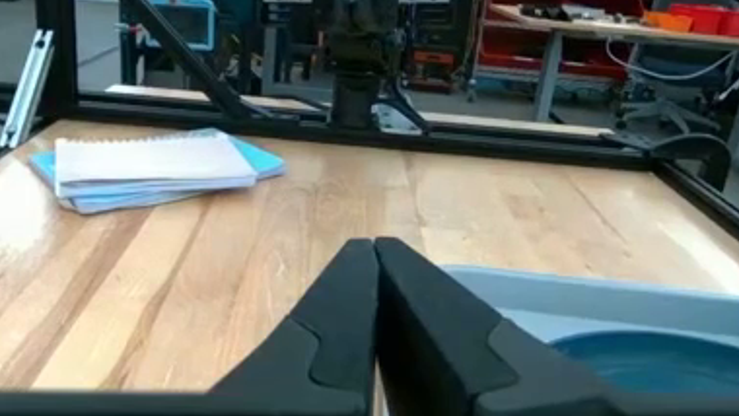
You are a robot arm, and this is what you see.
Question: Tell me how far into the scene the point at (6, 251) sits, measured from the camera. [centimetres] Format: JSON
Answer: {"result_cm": 44}

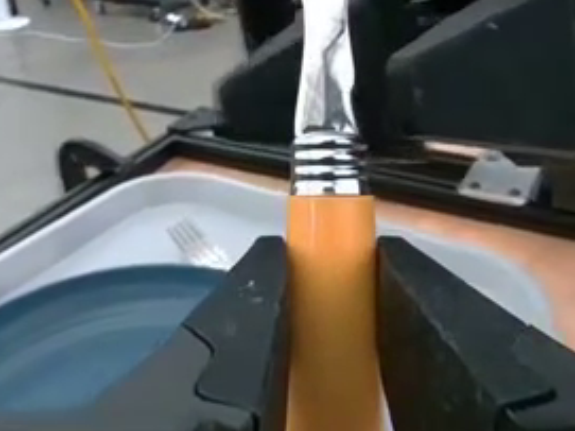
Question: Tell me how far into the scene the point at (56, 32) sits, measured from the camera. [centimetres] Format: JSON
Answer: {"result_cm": 430}

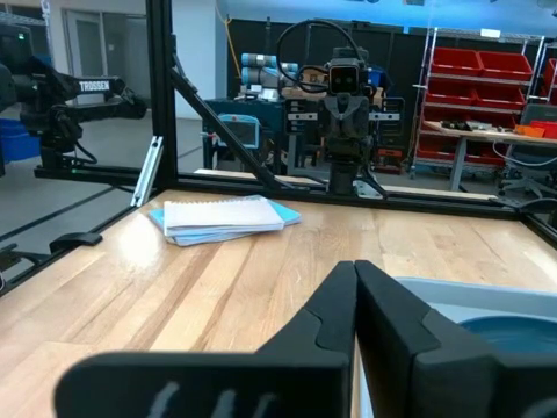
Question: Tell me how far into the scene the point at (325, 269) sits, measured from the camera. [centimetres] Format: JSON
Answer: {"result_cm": 49}

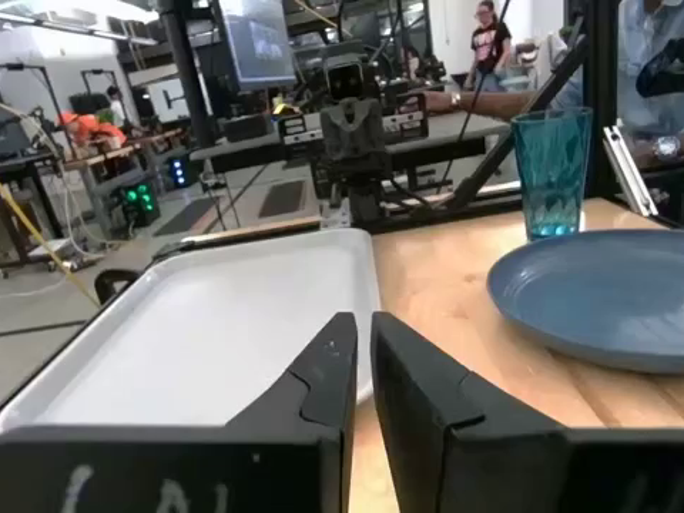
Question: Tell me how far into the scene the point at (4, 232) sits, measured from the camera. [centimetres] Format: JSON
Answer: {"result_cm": 417}

